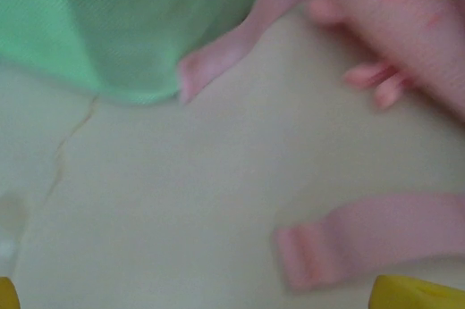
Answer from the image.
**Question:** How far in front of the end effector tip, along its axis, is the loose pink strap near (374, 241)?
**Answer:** approx. 39 millimeters

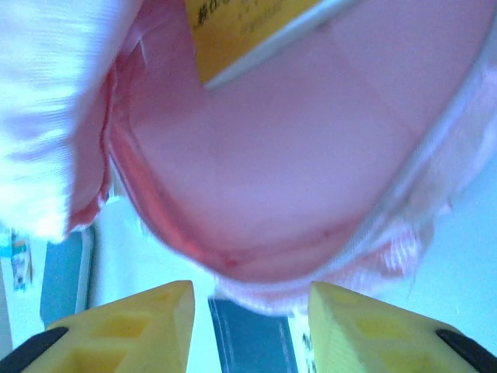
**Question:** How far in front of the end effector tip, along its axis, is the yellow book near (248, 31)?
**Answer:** approx. 178 millimeters

